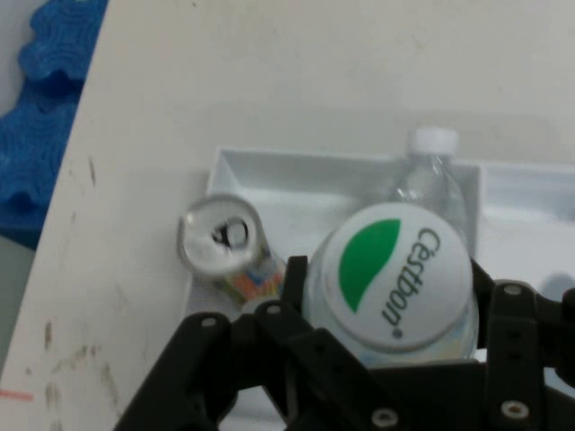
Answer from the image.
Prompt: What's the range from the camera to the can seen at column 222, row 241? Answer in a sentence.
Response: The distance between the lens and the can seen at column 222, row 241 is 32.4cm.

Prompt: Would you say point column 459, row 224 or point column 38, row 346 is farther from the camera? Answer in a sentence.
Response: Of point column 459, row 224 and point column 38, row 346, the more remote from the camera is point column 38, row 346.

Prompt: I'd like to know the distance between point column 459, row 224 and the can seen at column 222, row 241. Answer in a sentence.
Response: The straight-line distance between point column 459, row 224 and the can seen at column 222, row 241 is 16.2cm.

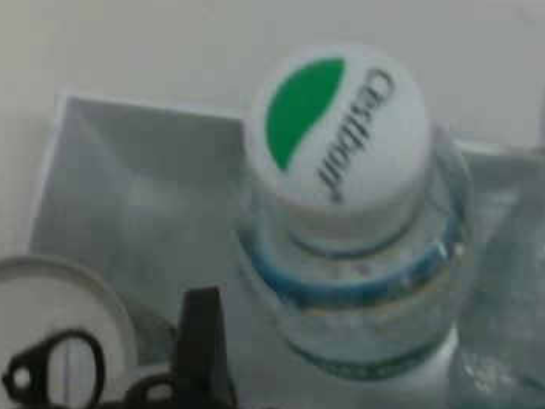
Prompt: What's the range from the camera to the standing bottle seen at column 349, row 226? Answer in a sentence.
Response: The distance between the lens and the standing bottle seen at column 349, row 226 is 15.2cm.

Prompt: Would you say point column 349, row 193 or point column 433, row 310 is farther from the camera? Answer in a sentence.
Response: Of point column 349, row 193 and point column 433, row 310, the more remote from the camera is point column 433, row 310.

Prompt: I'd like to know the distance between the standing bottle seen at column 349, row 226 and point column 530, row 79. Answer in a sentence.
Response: The straight-line distance between the standing bottle seen at column 349, row 226 and point column 530, row 79 is 22.0cm.

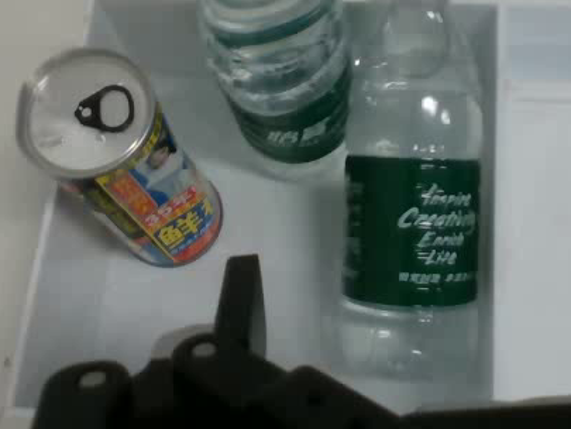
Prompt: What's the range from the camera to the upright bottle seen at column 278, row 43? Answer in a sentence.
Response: The distance between the lens and the upright bottle seen at column 278, row 43 is 30.4cm.

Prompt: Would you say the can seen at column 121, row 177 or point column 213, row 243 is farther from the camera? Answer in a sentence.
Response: Of the can seen at column 121, row 177 and point column 213, row 243, the more remote from the camera is point column 213, row 243.

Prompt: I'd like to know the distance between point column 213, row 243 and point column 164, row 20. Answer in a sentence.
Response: The straight-line distance between point column 213, row 243 and point column 164, row 20 is 11.5cm.

